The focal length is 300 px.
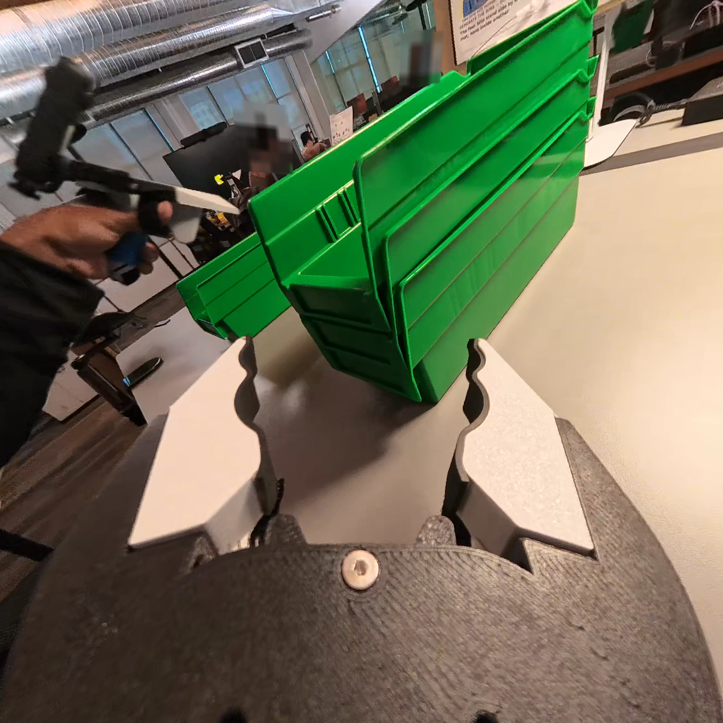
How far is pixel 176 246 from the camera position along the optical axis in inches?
196.19

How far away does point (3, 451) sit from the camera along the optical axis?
321mm

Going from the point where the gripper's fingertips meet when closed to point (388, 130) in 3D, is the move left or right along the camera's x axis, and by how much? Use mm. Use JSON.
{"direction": "right", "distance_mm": 23}

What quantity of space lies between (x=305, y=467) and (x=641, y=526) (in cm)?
19.6

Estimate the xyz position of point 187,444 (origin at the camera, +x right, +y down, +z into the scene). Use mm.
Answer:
(-44, 21, 76)

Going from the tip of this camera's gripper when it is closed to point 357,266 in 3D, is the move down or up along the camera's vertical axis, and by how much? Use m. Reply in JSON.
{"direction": "up", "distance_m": 0.063}

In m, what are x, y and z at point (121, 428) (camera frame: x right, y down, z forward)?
(-1.976, 0.549, 2.493)

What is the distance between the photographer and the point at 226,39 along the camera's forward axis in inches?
186.19

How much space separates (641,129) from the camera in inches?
16.62

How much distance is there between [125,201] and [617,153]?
1.974 feet

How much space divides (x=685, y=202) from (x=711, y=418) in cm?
24.0

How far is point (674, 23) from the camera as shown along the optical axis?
1.256 m

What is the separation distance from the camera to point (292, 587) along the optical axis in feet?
0.158

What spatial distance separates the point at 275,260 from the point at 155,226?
24.1cm

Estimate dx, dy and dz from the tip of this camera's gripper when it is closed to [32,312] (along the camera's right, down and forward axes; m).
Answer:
(-0.332, -0.035, 0.154)

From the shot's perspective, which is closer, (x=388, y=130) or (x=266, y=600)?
(x=266, y=600)

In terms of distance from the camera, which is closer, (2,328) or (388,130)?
(388,130)

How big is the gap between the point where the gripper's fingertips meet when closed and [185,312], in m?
0.723

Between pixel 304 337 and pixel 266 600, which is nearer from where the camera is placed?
pixel 266 600

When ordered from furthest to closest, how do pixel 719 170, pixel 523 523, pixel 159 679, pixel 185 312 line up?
pixel 185 312, pixel 719 170, pixel 523 523, pixel 159 679

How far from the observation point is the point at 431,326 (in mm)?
184

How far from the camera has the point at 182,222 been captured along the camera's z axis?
13.77 inches

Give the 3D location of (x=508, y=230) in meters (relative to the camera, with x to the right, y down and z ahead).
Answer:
(0.106, -0.094, 0.218)

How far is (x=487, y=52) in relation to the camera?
264 mm

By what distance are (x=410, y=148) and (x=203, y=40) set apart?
6.684 metres

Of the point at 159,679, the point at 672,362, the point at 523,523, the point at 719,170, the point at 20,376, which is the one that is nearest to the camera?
the point at 159,679

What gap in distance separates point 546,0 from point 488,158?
0.465 meters
